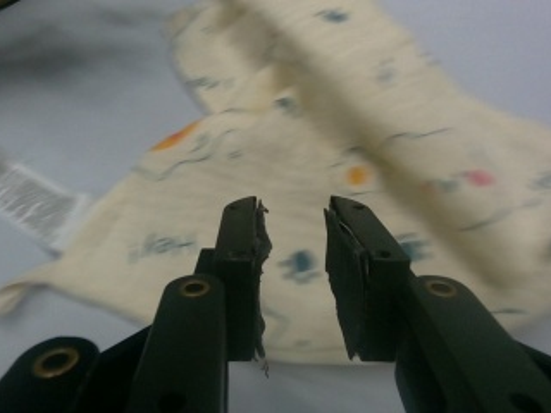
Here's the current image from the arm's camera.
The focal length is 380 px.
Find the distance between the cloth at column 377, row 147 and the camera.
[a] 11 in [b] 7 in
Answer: b
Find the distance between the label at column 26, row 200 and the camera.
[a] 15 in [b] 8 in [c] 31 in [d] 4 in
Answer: b
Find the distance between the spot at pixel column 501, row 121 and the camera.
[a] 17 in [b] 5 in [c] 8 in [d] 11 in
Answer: c
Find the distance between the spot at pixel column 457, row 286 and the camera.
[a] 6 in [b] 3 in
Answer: b
